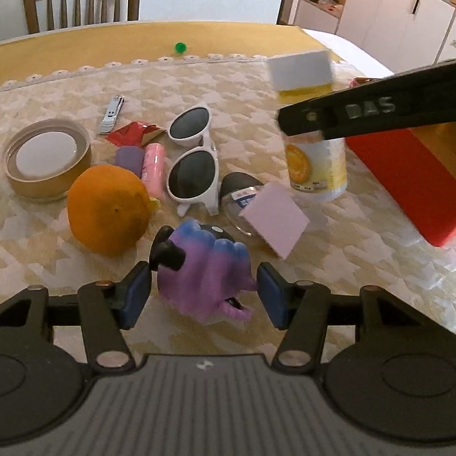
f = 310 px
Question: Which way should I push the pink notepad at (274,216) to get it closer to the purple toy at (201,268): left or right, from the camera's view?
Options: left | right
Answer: left

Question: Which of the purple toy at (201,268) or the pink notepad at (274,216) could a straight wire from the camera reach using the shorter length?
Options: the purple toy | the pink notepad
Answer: the purple toy

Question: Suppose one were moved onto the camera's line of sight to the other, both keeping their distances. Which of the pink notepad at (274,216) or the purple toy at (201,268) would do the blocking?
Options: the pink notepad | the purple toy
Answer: the purple toy

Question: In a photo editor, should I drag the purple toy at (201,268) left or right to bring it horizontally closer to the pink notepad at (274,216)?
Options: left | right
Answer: right

